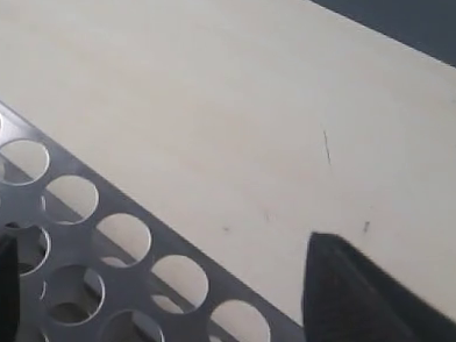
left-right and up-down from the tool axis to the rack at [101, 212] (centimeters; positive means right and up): [-2.4, -3.8]
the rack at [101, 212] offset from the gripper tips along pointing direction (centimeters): 9.3
